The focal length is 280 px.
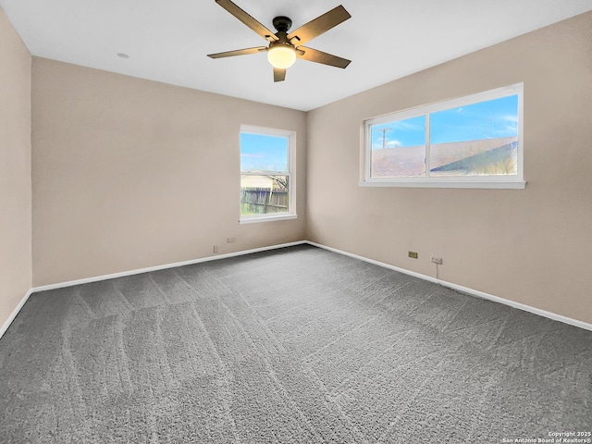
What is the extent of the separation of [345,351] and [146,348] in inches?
58.0

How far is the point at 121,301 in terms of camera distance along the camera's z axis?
291cm

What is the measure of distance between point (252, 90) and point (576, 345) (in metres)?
4.48

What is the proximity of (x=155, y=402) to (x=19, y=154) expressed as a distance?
276 centimetres

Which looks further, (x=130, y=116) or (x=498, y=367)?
(x=130, y=116)

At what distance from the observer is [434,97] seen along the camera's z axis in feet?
11.0

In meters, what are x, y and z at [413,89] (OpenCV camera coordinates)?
(1.50, -1.69, 3.56)

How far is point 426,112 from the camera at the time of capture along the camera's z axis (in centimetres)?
357

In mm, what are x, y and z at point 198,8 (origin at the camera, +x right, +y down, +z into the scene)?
(-784, -1713, 2250)

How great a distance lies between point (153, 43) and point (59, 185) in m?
1.93

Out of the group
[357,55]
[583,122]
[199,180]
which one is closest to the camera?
[583,122]

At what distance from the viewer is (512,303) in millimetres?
2793

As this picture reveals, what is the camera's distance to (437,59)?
3.14 metres

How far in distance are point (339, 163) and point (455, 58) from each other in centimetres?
211

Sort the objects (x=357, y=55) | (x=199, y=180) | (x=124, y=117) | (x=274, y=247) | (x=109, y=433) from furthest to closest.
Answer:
(x=274, y=247), (x=199, y=180), (x=124, y=117), (x=357, y=55), (x=109, y=433)

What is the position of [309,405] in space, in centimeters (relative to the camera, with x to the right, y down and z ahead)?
(7, 102, 155)

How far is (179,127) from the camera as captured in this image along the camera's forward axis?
13.1 feet

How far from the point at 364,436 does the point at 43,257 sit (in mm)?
3749

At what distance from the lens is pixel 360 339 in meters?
2.23

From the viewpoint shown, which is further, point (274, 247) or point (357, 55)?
point (274, 247)

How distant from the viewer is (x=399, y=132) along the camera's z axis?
158 inches

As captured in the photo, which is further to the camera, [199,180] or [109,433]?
[199,180]

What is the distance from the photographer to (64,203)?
326cm
